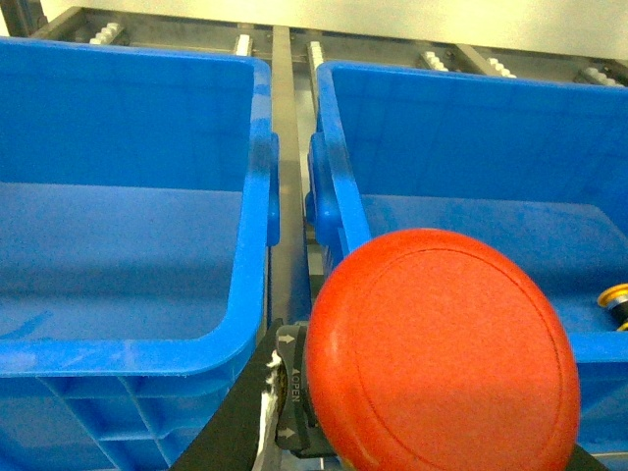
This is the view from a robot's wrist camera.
<question>From the camera, how far is the spot at pixel 426,125?
1: 140 mm
2: 434 mm
3: 297 mm
4: 204 mm</question>
<answer>2</answer>
<question>Give the depth of the red button near 442,358 relative to the camera.
1: 13 mm
2: 53 mm
3: 26 mm
4: 108 mm</question>
<answer>2</answer>
<question>checking depth order, the spot at pixel 355,192 or the spot at pixel 549,72 nearer the camera?
1: the spot at pixel 549,72
2: the spot at pixel 355,192</question>
<answer>2</answer>
